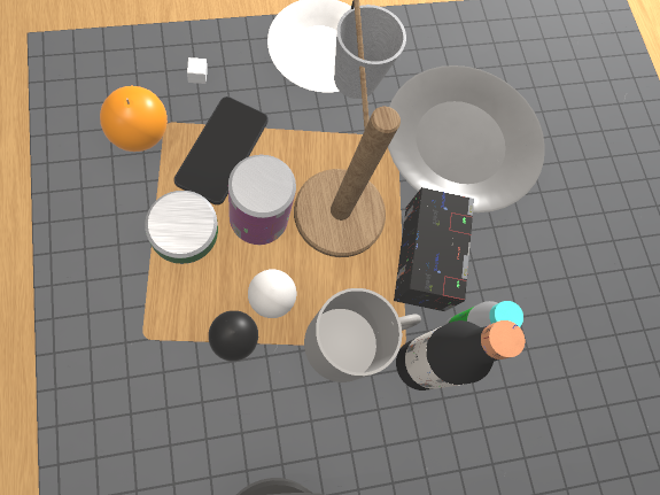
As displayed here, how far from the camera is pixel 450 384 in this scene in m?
0.58

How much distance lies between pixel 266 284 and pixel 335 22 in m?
0.41

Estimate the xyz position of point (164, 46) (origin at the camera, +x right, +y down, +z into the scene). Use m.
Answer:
(-0.228, -0.278, 0.768)

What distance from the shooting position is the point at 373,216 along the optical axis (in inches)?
28.57

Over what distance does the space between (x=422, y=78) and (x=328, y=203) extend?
9.13 inches

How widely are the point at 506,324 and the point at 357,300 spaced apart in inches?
7.79

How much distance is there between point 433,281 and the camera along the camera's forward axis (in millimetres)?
655

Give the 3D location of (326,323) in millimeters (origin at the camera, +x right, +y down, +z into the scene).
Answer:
(-5, 90, 687)

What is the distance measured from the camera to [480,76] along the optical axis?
80.8 centimetres

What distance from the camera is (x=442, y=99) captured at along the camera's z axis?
0.80m

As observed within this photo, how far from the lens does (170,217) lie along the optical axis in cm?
66.2

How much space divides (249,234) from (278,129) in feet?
0.56

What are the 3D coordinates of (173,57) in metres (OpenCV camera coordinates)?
(-0.215, -0.261, 0.765)

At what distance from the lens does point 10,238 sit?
135.6 centimetres

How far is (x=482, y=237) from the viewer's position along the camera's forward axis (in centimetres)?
75.8

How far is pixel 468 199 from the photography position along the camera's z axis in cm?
69.2
